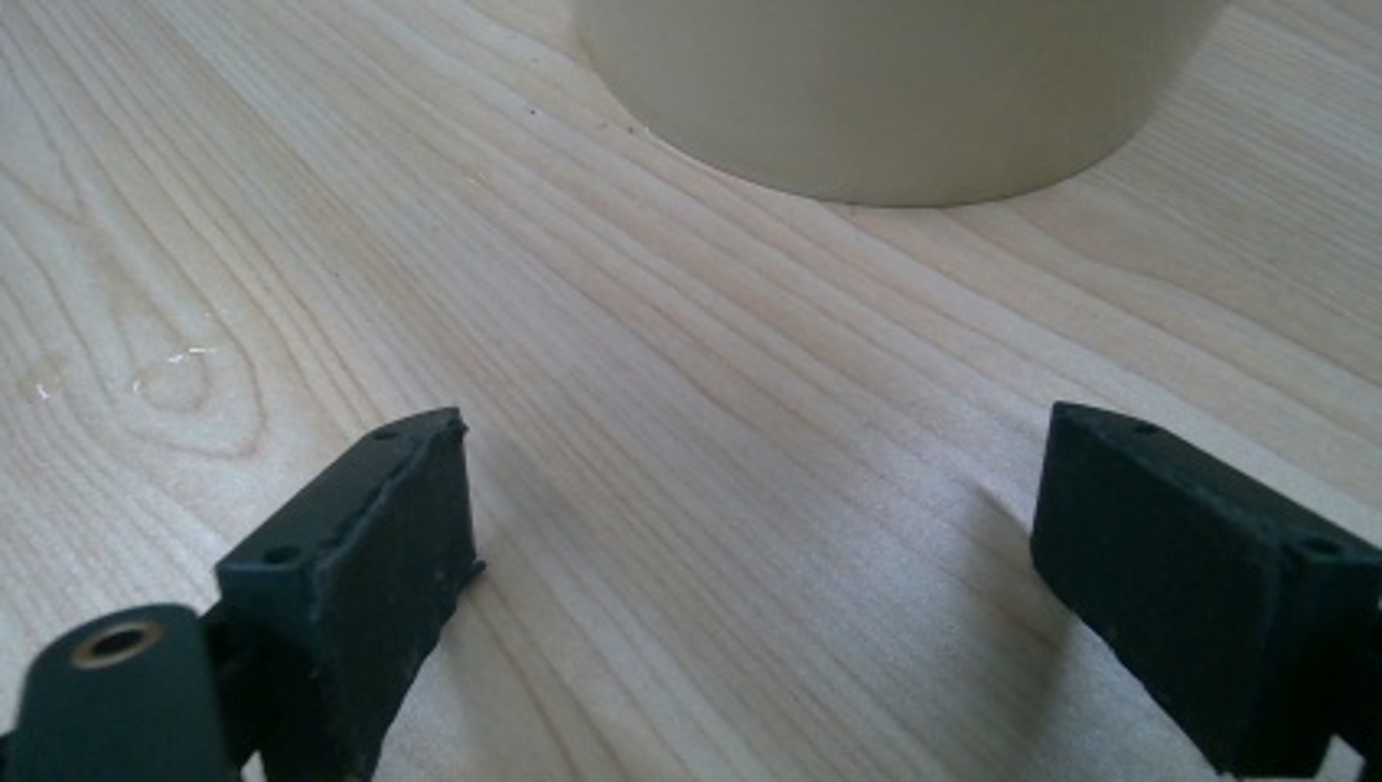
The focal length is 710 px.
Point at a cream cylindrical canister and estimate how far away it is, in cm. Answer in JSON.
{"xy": [881, 79], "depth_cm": 11.2}
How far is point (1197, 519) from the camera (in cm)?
6.5
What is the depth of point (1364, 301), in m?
0.123
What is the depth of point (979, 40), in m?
0.105
